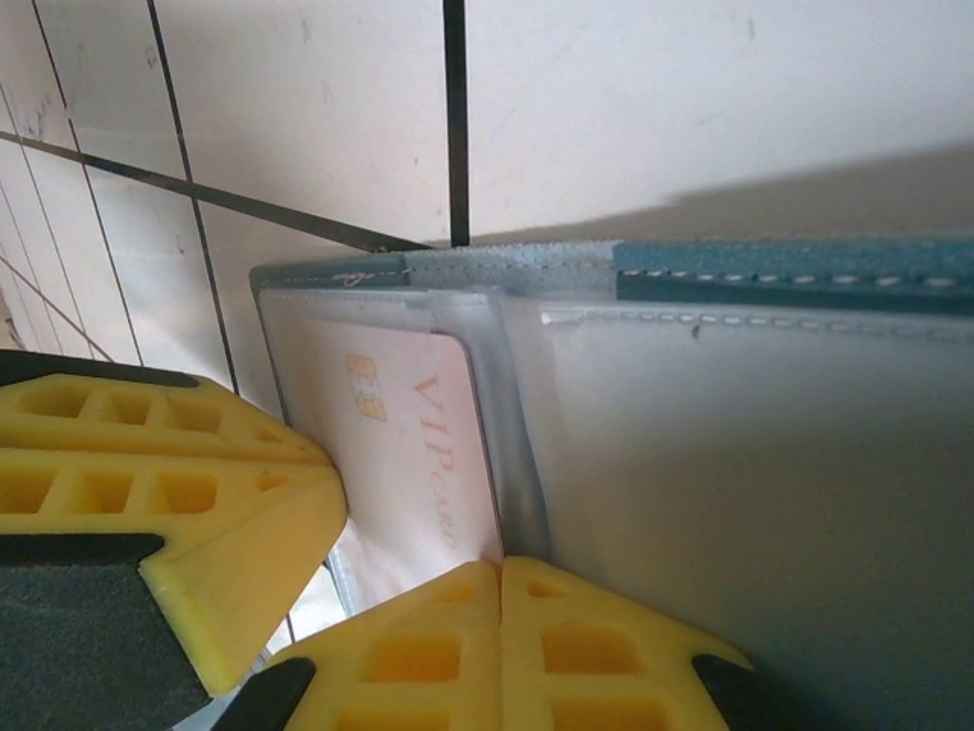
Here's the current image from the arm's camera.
[request] Sideways move to line up with the pale credit card, please. Use meters. Round it. Reply in plain English.
[reply] 0.02m to the left.
[request] up or down, tool frame, gripper line to the pale credit card, how far
Use meters. Round it. Reply in plain English.
[reply] Should be 0.02m up.
[request] Along the gripper's pointing direction, how far is the fingertip plane from the pale credit card? Use meters. Round it. Reply in plain English.
[reply] Approx. 0.02m.
